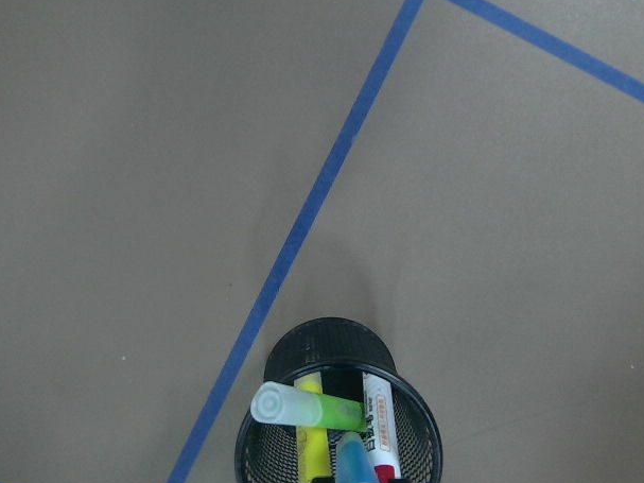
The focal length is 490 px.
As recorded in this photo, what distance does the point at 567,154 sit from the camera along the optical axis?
31.2 centimetres

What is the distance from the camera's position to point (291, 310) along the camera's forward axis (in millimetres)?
317

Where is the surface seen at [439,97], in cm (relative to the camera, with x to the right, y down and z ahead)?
(7.4, -9.1, 30.9)

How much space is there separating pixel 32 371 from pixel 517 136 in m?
0.347

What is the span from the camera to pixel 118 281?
314mm

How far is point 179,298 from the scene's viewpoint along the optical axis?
0.315m

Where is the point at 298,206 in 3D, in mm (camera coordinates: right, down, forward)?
(-15, -22, 312)

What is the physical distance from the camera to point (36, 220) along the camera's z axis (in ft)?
1.020

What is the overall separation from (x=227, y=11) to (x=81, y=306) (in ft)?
0.687

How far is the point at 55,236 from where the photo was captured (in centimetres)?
31.2

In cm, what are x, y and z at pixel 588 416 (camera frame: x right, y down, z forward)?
(17.5, 11.5, 32.3)

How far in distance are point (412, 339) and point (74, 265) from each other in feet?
0.730

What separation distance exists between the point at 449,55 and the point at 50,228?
0.905 ft

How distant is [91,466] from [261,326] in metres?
0.147

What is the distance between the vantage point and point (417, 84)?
30.8 centimetres

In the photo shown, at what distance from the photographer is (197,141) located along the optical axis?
309mm

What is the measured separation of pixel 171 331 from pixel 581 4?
333mm

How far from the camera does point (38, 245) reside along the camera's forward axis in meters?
0.312
